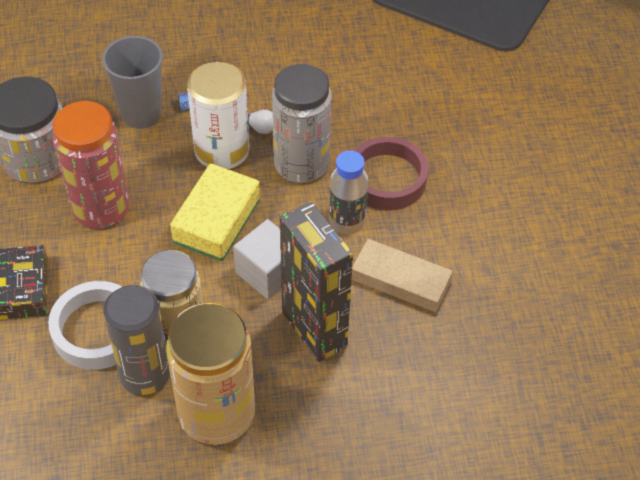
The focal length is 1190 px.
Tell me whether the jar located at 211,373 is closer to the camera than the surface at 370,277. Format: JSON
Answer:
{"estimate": true}
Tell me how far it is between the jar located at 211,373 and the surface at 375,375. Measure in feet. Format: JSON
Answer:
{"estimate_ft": 0.8}
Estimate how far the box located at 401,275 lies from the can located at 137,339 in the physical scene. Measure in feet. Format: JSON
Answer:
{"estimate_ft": 1.0}
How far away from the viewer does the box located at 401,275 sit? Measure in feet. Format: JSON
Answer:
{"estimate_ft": 4.3}
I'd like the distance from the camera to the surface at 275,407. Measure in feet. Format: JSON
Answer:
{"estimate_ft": 4.1}
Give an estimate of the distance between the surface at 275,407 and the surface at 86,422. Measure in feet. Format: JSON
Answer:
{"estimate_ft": 0.6}
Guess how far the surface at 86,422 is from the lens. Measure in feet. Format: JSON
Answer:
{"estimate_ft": 4.0}
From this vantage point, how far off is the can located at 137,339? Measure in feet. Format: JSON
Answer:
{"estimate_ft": 3.8}
